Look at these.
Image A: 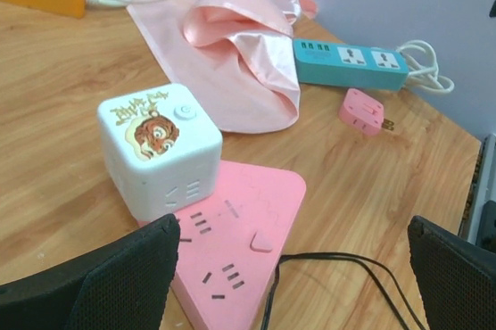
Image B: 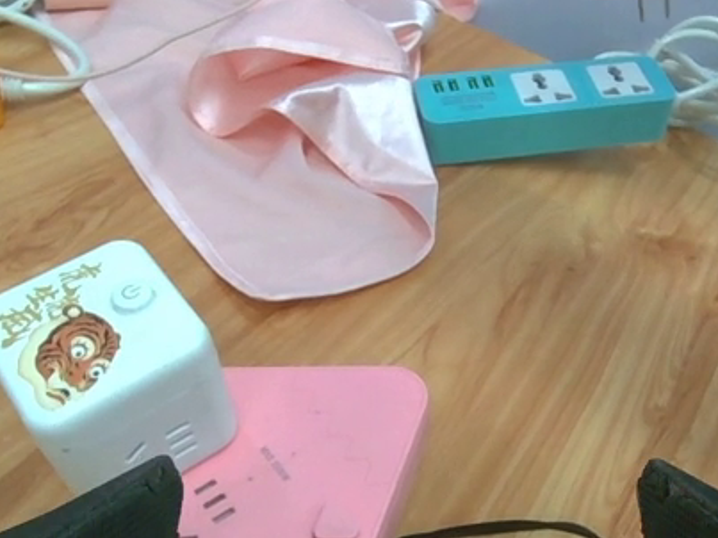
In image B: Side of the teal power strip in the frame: right.
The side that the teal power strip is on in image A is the right.
